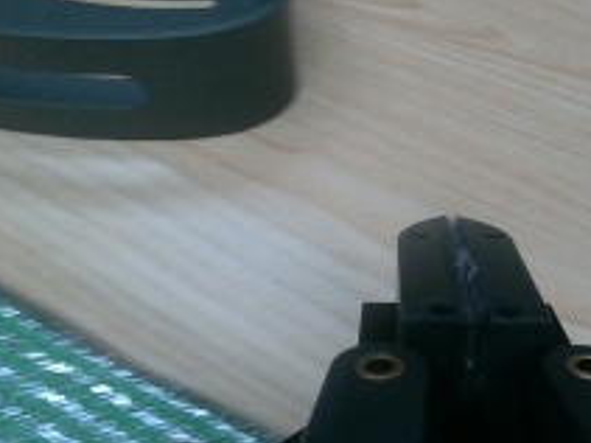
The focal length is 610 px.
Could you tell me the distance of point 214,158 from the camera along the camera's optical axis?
204 millimetres

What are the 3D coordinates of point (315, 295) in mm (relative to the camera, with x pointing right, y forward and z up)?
(6, 173, -21)

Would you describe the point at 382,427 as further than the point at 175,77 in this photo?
No

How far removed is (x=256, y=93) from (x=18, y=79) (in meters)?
0.073

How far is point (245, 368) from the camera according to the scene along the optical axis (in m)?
0.162

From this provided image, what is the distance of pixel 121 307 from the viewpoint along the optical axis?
174 millimetres

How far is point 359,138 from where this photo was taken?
207 millimetres

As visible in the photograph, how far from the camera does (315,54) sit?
23.3cm

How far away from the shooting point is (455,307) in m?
0.080

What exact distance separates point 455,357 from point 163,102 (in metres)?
0.142

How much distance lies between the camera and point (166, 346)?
16.6 cm

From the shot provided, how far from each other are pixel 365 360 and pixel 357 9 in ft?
0.665

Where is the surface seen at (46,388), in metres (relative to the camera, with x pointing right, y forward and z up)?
(-0.060, 0.158, -0.041)

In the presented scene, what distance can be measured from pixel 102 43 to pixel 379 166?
0.088 m

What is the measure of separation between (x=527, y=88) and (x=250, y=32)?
106 mm

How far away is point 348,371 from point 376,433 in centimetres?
1.2

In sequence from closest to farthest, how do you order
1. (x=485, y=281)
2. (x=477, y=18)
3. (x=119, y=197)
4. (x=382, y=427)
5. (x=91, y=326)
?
1. (x=382, y=427)
2. (x=485, y=281)
3. (x=91, y=326)
4. (x=119, y=197)
5. (x=477, y=18)

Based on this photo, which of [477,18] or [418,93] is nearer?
[418,93]

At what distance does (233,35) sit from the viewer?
18.0 centimetres

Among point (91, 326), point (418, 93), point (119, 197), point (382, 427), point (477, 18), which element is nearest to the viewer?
point (382, 427)

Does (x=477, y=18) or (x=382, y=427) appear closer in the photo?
(x=382, y=427)

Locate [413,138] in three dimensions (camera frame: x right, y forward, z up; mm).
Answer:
(41, 206, 28)

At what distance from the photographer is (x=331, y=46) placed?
0.772 ft
